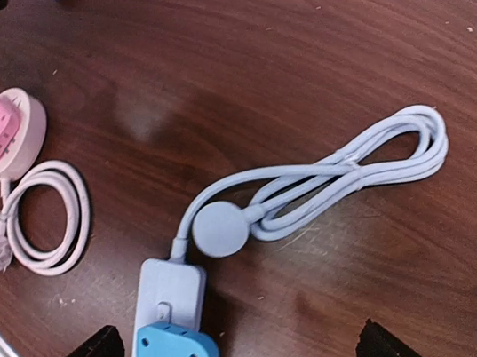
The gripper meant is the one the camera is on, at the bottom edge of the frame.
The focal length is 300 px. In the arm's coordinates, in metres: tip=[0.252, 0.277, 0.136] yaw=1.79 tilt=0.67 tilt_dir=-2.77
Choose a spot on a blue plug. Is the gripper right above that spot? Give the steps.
Blue plug: at (177, 356)
Where the gripper would land: (262, 300)
Error right in the picture ≈ -0.051 m
Error up in the picture ≈ -0.031 m
Picture right, in the arm's axes = (cos(yaw), sin(yaw)) = (cos(1.79), sin(1.79)) = (-0.217, 0.976)
Picture up, in the arm's axes = (-sin(yaw), cos(yaw)) = (-0.976, -0.217)
Move = error right × picture right + error up × picture up = -0.051 × (-0.217, 0.976) + (-0.031) × (-0.976, -0.217) = (0.041, -0.043) m
Goal = tip + move = (0.252, 0.277) + (0.041, -0.043) = (0.293, 0.234) m
Length of the move = √(0.041² + (-0.043)²) = 0.059 m
Lined up (within 0.02 m)? 0.059 ≥ 0.02, so no
